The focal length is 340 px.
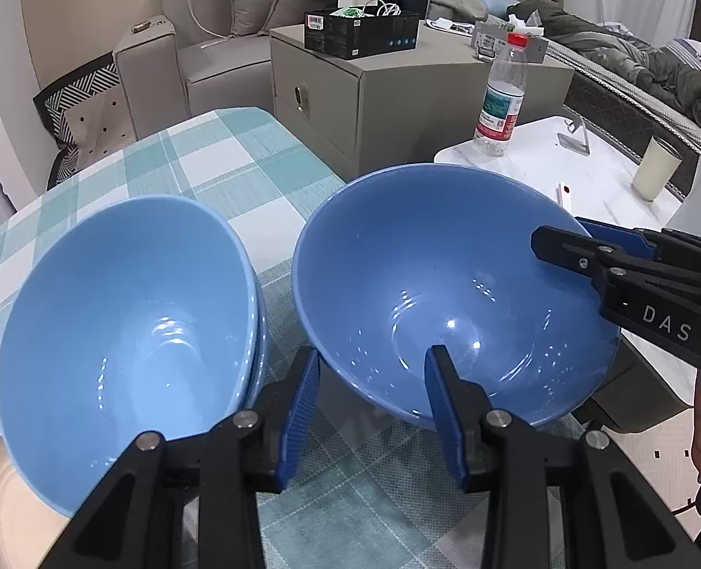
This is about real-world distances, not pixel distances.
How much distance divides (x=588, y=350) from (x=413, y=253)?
0.125 metres

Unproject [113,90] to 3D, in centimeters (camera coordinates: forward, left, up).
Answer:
(111.9, 117.0, 90.6)

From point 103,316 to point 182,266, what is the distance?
72mm

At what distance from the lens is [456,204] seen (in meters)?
0.209

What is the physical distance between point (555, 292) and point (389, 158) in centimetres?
47.5

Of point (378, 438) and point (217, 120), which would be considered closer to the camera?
point (378, 438)

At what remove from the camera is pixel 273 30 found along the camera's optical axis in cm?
61.7

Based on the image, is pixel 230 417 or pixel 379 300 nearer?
pixel 230 417

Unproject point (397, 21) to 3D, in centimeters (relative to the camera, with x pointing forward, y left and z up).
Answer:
(44.6, -7.4, 45.2)

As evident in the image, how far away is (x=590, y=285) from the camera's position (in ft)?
0.505

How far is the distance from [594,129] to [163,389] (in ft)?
4.861

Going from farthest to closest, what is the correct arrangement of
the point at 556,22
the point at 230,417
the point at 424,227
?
the point at 556,22
the point at 424,227
the point at 230,417

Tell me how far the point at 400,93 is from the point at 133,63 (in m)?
0.737

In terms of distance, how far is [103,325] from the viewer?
0.586 feet

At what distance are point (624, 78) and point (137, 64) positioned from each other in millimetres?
1698

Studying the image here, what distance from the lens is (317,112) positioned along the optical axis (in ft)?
1.989

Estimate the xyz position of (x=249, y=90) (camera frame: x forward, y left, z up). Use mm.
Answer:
(872, 319, 584)

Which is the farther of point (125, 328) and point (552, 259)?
point (125, 328)

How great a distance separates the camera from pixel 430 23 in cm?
71.7

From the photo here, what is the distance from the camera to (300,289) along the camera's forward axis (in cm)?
14.7

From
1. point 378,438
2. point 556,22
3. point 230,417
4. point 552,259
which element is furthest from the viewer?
point 556,22

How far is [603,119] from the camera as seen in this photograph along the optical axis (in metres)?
0.912

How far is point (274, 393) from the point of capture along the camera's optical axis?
93mm
